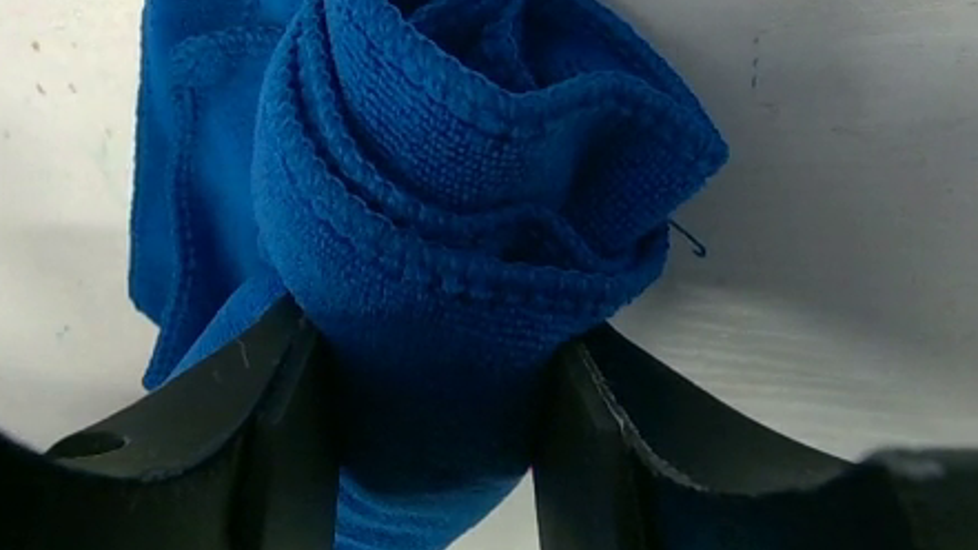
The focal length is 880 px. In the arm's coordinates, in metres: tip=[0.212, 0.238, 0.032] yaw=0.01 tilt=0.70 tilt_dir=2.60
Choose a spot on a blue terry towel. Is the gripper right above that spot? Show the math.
Blue terry towel: pixel (400, 129)
Where the gripper would land: (515, 218)
Offset right in the picture ≈ 0.012 m, after correcting for the viewing angle (in raw pixels, the point is left of the landing spot)
Offset up in the picture ≈ 0.043 m
Picture right, in the arm's axes = (cos(yaw), sin(yaw)) = (cos(0.01), sin(0.01)) = (1.000, 0.010)
Picture up, in the arm's axes = (-sin(yaw), cos(yaw)) = (-0.010, 1.000)
Move = offset right × picture right + offset up × picture up = 0.012 × (1.000, 0.010) + 0.043 × (-0.010, 1.000) = (0.012, 0.043) m
Target = tip + move = (0.212, 0.238) + (0.012, 0.043) = (0.224, 0.281) m
Distance to move = √(0.012² + 0.043²) = 0.045 m
Lined up (within 0.02 m)? 0.045 ≥ 0.02, so no
